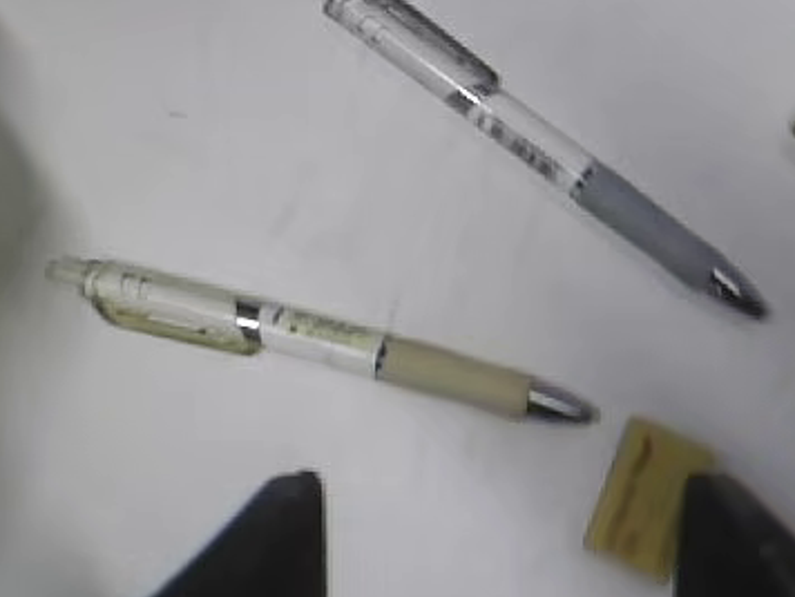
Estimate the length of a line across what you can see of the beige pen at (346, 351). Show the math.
Real span ≈ 14.7 cm
Edges: (52, 277), (596, 414)
Span in pixels = √((596 − 52)² + (414 − 277)²) = 561 px
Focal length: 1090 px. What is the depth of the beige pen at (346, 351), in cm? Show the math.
Depth = focal length × real span ÷ span in pixels = 1090 × 14.7 ÷ 561 = 28.6 cm
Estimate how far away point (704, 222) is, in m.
0.272
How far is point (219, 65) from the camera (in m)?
0.293
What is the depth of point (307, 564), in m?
0.109
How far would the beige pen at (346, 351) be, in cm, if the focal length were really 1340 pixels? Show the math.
Depth = focal length × real span ÷ span in pixels = 1340 × 14.7 ÷ 561 = 35.1 cm
